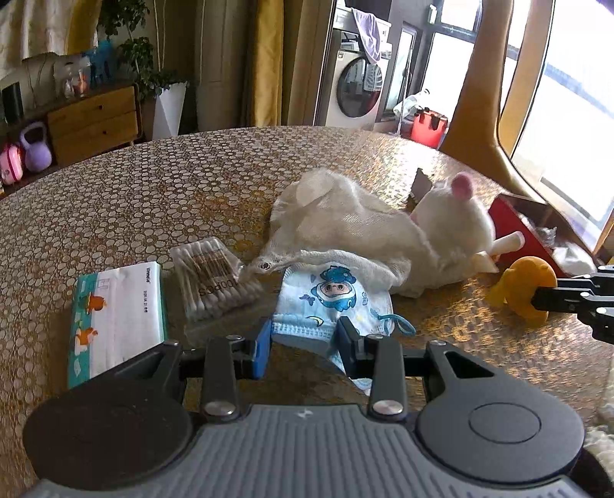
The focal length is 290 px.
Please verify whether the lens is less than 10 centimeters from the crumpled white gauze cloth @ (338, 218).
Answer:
No.
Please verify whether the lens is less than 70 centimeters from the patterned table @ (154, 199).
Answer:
Yes.
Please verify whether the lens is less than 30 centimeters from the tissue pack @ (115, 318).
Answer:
Yes.
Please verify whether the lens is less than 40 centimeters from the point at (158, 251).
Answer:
Yes.
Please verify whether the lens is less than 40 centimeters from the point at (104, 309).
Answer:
Yes.
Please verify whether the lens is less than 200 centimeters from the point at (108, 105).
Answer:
Yes.
